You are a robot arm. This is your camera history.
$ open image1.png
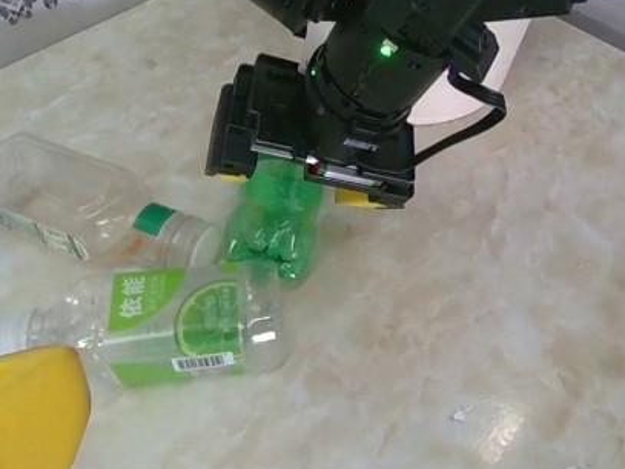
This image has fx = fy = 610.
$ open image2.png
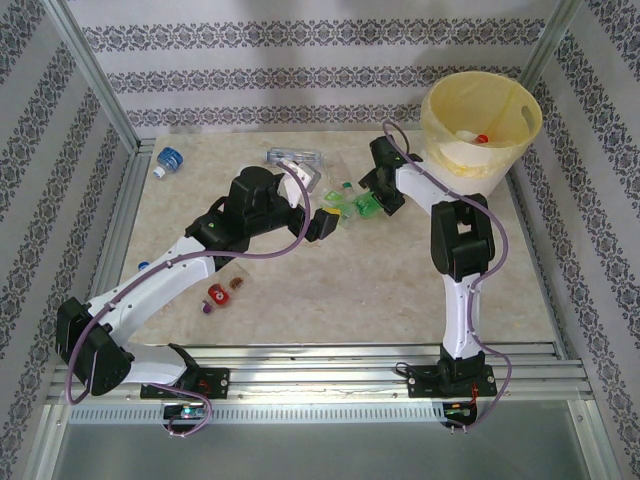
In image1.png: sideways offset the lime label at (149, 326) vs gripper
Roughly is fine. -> It comes to 13 cm to the left.
